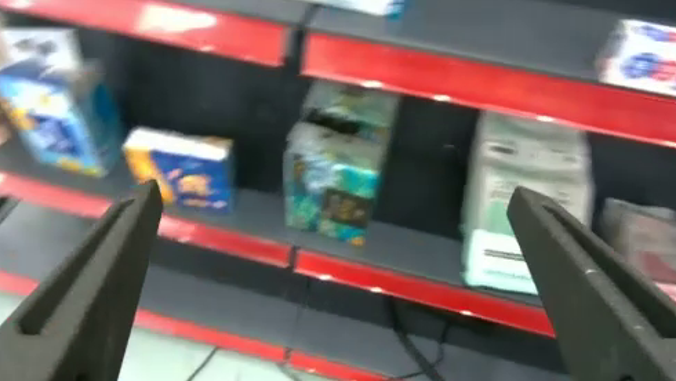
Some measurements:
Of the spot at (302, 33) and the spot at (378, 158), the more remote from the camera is the spot at (378, 158).
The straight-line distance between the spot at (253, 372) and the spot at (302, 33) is 35 inches.
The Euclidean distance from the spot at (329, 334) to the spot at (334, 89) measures 23 inches.
